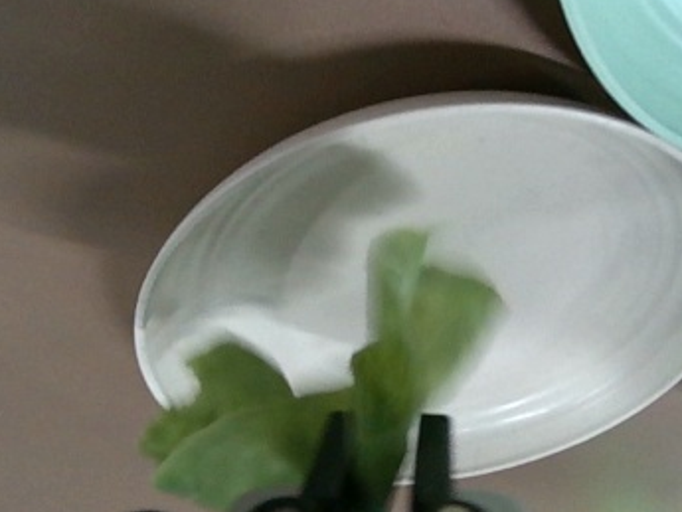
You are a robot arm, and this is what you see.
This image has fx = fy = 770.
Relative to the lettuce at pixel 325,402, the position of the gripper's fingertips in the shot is lower.
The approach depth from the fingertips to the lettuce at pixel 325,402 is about 7 mm.
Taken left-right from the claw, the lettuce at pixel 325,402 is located 15 mm to the left.
